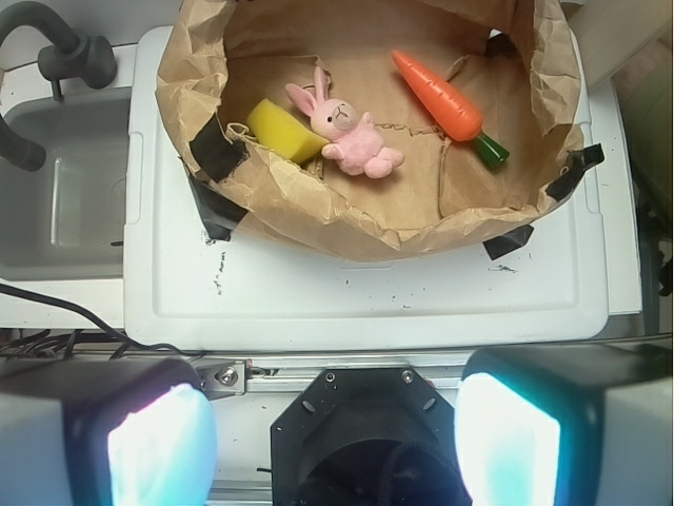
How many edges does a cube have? A cube has 12 edges.
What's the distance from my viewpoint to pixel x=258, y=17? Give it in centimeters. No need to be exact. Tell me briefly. The distance between the lens and pixel x=258, y=17 is 27 cm.
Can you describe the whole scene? An open brown paper bag with black tape on its edges sits on a white plastic surface, with a pink toy rabbit, a toy carrot and a yellow object inside. A grey sink with a dark tap is on the left. Parts of the gripper, with two brightly glowing areas, show along the bottom.
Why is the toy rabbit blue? The toy rabbit isn't blue; it is pink.
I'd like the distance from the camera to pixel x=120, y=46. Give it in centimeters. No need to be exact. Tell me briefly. Pixel x=120, y=46 has a depth from the camera of 32 cm.
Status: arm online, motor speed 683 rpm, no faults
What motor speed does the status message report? The reported motor speed is 683 rpm.
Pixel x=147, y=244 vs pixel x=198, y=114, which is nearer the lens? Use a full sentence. Checking pixel x=147, y=244 against pixel x=198, y=114, the one with less depth is pixel x=198, y=114.
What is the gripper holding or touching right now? The gripper isn't holding or touching anything that can be seen.
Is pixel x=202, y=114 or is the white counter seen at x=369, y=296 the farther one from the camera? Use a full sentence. Of pixel x=202, y=114 and the white counter seen at x=369, y=296, the camera is farther from the white counter seen at x=369, y=296.
